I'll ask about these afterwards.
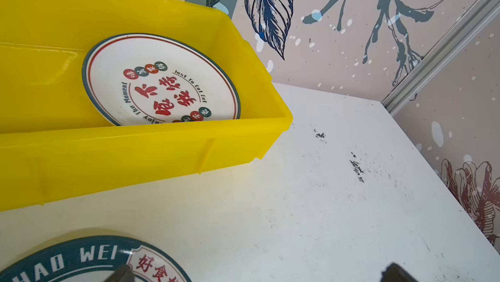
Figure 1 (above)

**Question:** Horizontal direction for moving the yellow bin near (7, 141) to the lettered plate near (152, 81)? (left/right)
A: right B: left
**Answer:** A

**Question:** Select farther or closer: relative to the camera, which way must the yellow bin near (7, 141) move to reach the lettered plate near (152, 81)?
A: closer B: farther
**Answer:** B

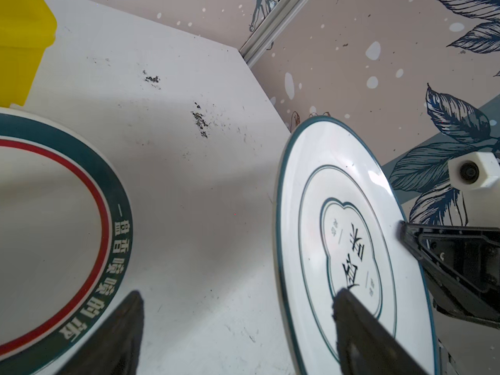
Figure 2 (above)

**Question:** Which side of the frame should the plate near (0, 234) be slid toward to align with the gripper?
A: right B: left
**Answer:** A

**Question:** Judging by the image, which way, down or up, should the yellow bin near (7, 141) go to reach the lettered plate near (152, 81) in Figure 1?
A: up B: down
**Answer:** A

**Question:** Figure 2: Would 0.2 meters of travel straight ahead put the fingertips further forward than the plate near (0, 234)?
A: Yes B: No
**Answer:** A

